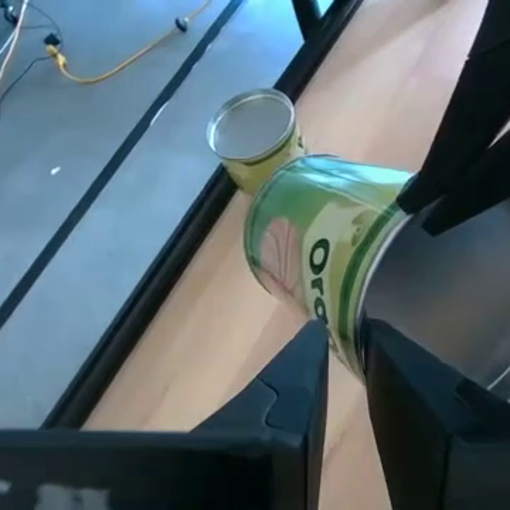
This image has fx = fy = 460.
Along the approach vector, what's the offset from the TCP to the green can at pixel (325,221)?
Roughly 2.5 cm ahead of the tips.
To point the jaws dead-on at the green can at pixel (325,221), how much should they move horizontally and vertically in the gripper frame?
Go 0.3 cm to the left and 2.2 cm up.
